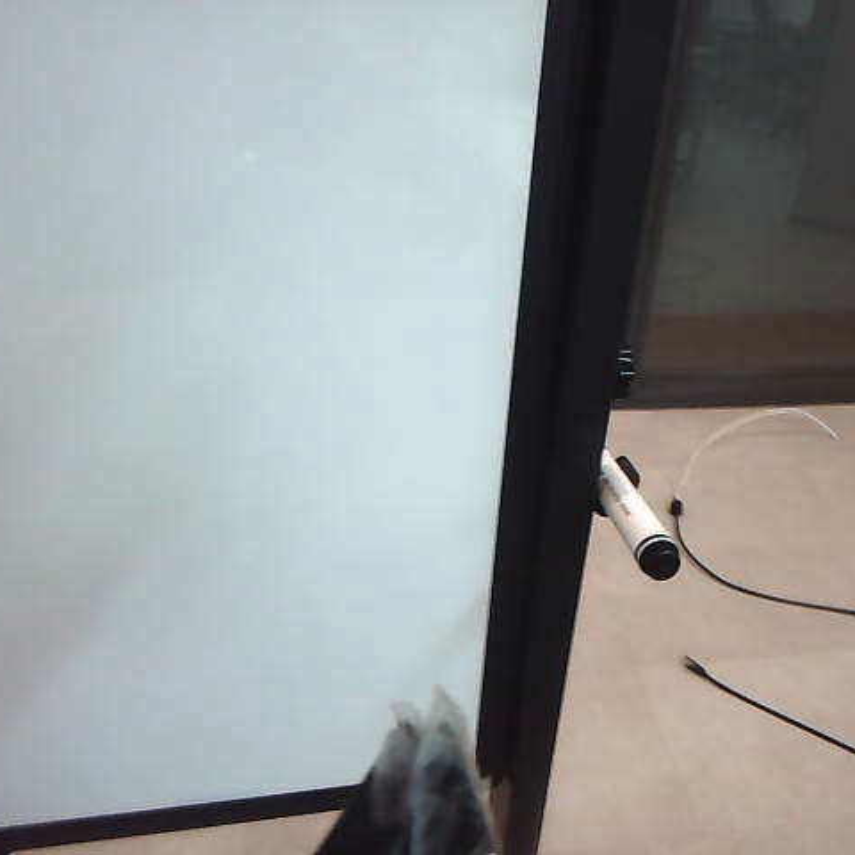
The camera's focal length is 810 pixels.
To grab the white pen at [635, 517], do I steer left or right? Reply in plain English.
Going by the photo, right.
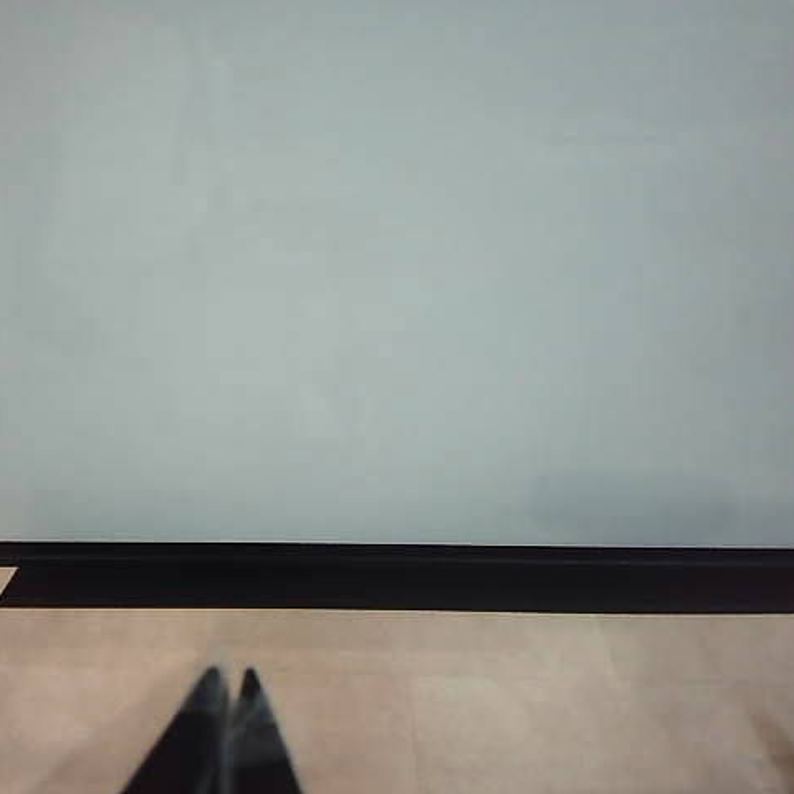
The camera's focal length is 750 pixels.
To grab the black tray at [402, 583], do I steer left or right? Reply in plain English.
Going by the photo, right.
